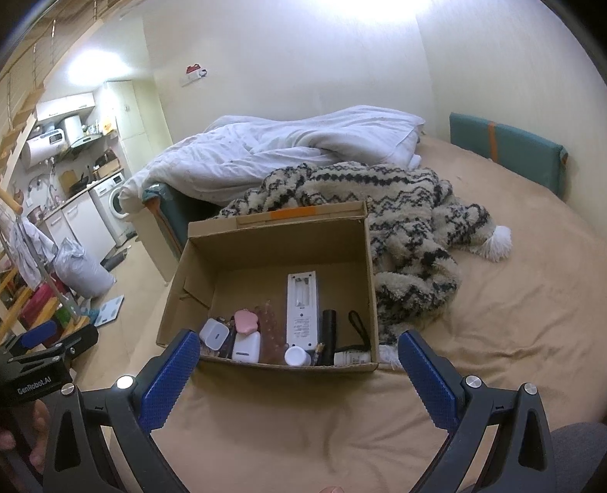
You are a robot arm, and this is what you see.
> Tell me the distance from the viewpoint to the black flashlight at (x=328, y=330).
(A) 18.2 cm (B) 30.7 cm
(B)
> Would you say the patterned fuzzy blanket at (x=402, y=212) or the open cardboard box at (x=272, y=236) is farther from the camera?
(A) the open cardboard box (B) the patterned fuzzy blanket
(B)
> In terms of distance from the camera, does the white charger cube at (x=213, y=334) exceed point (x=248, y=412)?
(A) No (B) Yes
(B)
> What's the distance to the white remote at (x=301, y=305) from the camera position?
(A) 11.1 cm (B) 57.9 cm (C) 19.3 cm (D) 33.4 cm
(D)
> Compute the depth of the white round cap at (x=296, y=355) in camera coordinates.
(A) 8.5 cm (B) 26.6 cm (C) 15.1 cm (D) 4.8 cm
(B)
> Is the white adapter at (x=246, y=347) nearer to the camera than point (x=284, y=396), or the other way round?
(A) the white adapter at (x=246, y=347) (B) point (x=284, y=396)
(B)
